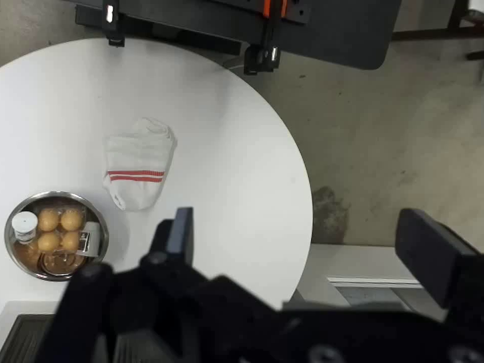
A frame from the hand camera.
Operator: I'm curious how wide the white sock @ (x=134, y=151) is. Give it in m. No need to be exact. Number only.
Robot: 0.13
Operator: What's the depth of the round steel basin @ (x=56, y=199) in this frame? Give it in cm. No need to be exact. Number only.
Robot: 78
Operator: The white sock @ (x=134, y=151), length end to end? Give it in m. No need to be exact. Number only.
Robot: 0.20
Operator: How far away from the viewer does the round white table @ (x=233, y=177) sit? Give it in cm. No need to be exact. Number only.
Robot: 85
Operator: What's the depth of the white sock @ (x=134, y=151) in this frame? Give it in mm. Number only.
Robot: 776
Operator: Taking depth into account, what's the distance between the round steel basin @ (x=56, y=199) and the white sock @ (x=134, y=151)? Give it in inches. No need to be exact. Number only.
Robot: 8
